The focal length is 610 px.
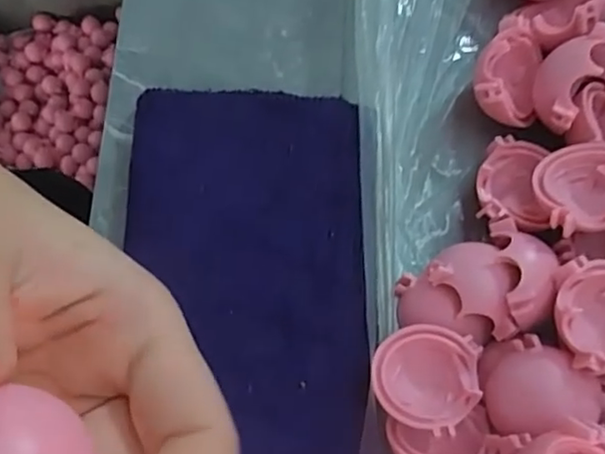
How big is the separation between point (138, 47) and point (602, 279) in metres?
0.16

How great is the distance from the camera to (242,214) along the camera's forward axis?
0.19 meters

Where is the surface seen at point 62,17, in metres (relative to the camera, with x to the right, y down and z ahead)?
(-0.380, -0.328, 0.982)

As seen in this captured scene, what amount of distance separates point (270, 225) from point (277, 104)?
0.134 ft

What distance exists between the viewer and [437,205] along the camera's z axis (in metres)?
0.20

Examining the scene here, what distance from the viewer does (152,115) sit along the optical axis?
0.655 ft

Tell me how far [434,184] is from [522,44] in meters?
0.05

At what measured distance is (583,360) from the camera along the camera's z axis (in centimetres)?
15.8

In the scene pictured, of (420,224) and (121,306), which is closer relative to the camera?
(121,306)

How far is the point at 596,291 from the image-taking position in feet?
0.57

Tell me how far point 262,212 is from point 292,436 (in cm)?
6.9

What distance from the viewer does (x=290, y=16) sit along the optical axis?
0.725ft

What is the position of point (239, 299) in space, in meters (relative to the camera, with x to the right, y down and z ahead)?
(-0.019, 0.022, 0.185)

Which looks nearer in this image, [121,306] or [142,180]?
[121,306]

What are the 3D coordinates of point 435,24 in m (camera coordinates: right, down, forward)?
(0.045, -0.069, 0.225)

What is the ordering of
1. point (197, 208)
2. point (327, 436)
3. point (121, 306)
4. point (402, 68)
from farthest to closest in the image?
1. point (402, 68)
2. point (197, 208)
3. point (327, 436)
4. point (121, 306)

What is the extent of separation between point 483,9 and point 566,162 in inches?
2.72

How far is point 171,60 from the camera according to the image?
0.21m

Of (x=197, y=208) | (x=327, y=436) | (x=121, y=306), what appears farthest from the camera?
(x=197, y=208)

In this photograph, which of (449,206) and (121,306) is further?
(449,206)

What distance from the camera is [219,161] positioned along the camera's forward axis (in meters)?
0.20

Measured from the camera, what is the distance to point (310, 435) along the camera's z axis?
0.17 meters
